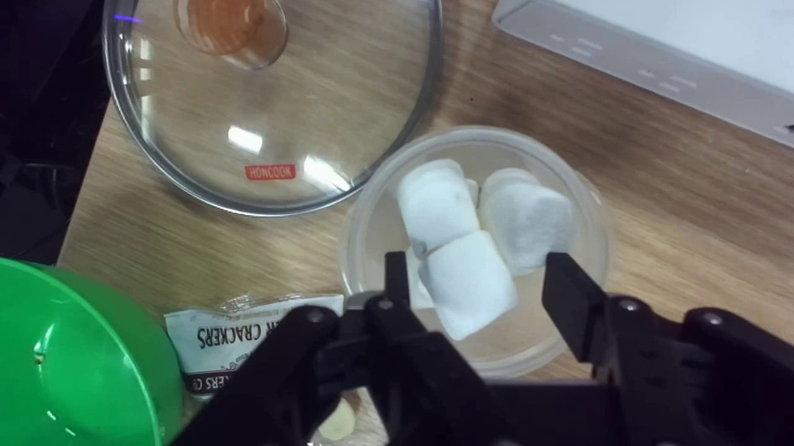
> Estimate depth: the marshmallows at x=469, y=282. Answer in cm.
approx. 15.3 cm
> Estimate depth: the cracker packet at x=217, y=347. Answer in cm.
approx. 23.7 cm
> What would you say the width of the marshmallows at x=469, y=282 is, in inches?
approx. 1.1 in
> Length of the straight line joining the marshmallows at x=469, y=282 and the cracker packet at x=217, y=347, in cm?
approx. 15.1 cm
